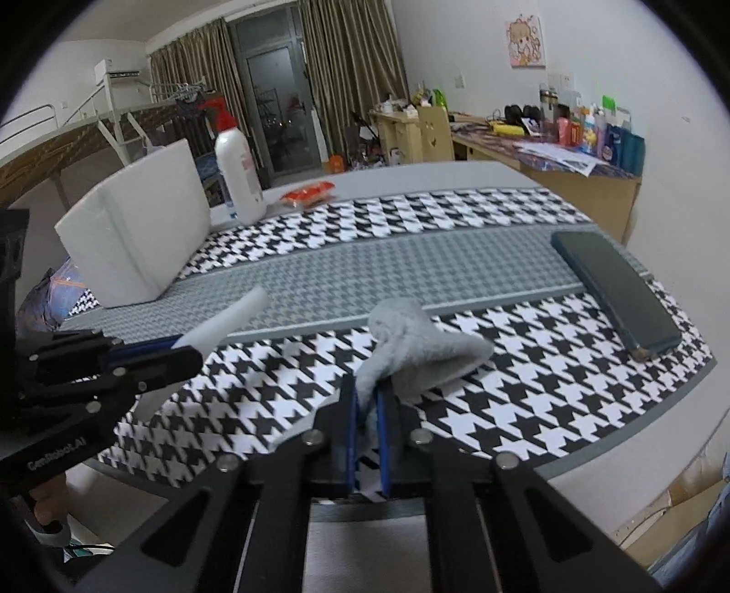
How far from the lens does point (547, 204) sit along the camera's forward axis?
0.952 ft

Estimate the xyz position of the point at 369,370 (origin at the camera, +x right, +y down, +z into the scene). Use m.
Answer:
(0.001, 0.024, 0.111)

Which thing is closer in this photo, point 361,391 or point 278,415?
point 361,391

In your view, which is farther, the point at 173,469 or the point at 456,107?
the point at 456,107

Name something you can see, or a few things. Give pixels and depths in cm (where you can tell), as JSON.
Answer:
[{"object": "white foam box", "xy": [136, 232], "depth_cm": 22.2}, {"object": "white pump bottle", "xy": [240, 173], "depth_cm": 30.7}, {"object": "grey sock", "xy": [424, 346], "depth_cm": 12.5}, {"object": "dark phone", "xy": [615, 292]}, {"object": "orange packet", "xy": [308, 194], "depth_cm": 33.9}]

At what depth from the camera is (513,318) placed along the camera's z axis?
0.165m

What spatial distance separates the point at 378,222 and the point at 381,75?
3.464 meters

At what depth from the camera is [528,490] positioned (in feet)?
0.171

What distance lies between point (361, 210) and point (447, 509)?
31.4 centimetres

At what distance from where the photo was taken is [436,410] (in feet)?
0.426

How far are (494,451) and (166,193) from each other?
1.335 ft

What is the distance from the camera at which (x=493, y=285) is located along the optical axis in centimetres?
18.8

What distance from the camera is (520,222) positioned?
25.7cm

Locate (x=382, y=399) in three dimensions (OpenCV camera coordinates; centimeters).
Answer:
(0.6, 3.3, 9.9)

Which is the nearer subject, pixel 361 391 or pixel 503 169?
pixel 361 391

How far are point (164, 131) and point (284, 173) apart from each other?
192.8 centimetres

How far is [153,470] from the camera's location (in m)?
0.111

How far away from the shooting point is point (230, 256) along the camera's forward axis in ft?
0.933
